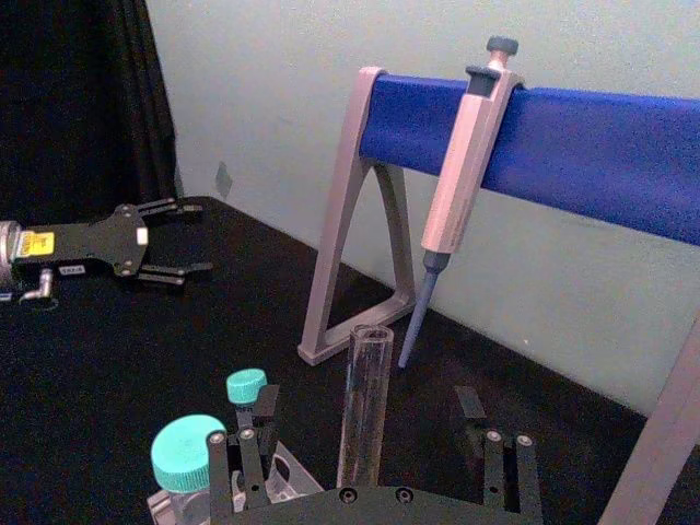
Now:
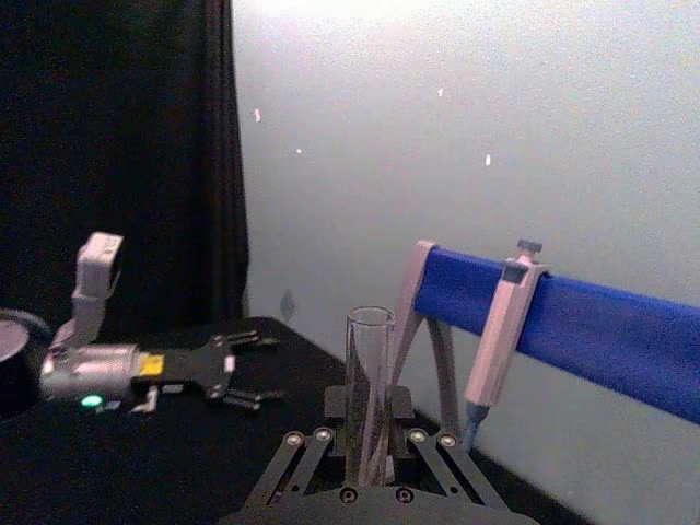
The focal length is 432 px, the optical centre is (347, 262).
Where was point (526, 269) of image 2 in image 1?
[497, 76]
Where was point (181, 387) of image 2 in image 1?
[82, 267]
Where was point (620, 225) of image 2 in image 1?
[610, 28]
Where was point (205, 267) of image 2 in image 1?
[123, 143]
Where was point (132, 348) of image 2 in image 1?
[6, 226]
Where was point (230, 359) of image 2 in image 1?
[142, 231]
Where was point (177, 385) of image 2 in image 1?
[77, 265]
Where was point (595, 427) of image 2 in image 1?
[558, 274]
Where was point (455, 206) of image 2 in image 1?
[406, 29]
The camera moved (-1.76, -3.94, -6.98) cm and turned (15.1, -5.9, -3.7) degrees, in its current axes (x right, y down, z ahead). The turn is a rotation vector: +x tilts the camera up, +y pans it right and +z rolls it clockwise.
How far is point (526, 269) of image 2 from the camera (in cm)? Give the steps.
Match in image 1: (497, 76)
Lens distortion: small
With the camera's turn undone = (497, 76) rotated by (-15.1, 5.9, 3.7) degrees = (544, 206)
Parallax in y = 206 - 269 = -63 px
Pixels from centre = 206 - 262 = -56 px
Depth = (focal length * move down - pixels from centre * move ahead) / parallax = (432 * (-3.94) - (-56) * (-6.98)) / (-63) = (-1702.08 - 390.88) / (-63) = -2092.96 / (-63) = 33.2 cm
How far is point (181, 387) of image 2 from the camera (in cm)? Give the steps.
Match in image 1: (82, 267)
Lens distortion: small
With the camera's turn undone = (82, 267) rotated by (-15.1, 5.9, 3.7) degrees = (129, 365)
Parallax in x = 129 - 181 = -52 px
Pixels from centre = 129 - 347 = -218 px
Depth = (focal length * move right - pixels from centre * move ahead) / parallax = (432 * (-1.76) - (-218) * (-6.98)) / (-52) = (-760.32 - 1521.64) / (-52) = -2281.96 / (-52) = 43.9 cm
